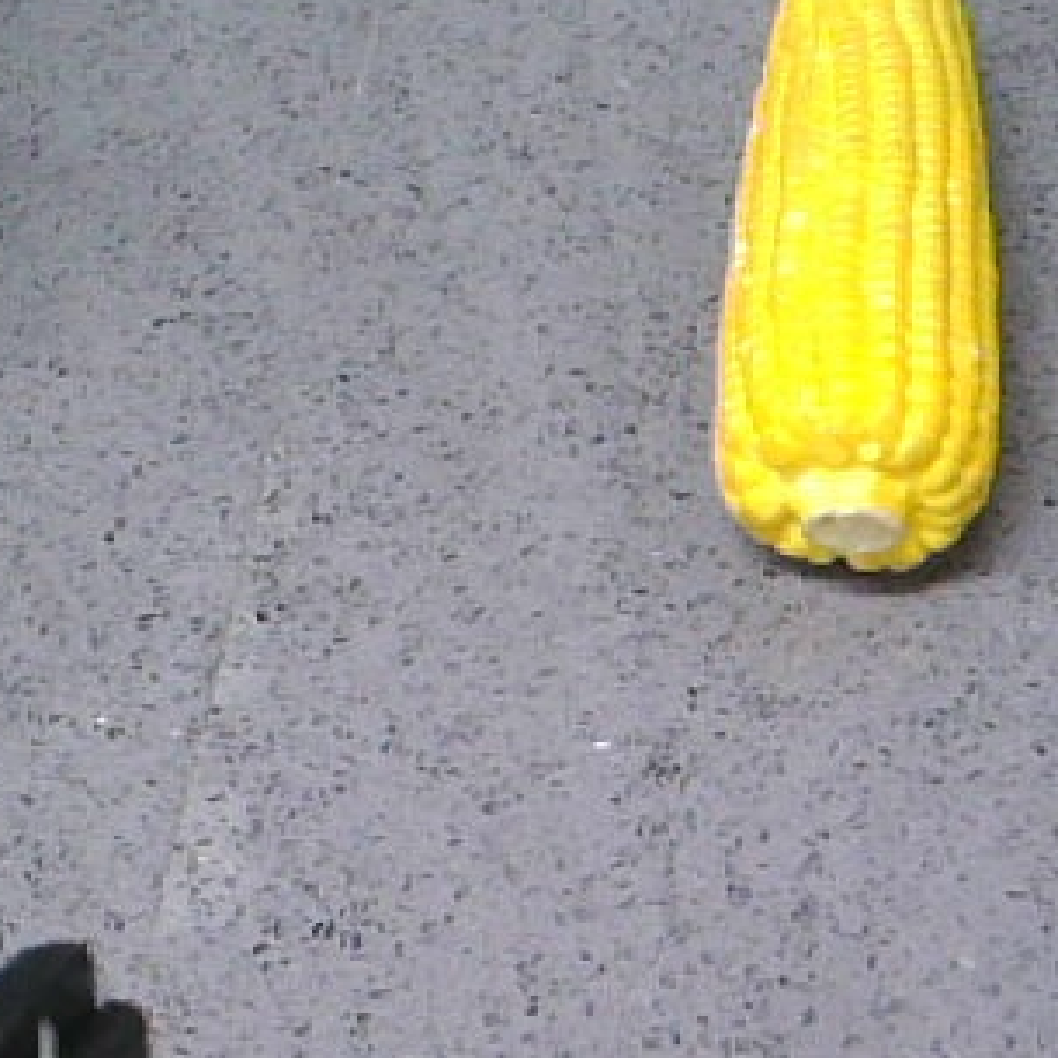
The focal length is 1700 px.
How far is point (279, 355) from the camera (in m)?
0.36
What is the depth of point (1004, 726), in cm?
30.2
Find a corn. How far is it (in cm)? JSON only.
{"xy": [858, 393], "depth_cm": 29.0}
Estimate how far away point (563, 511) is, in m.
0.34
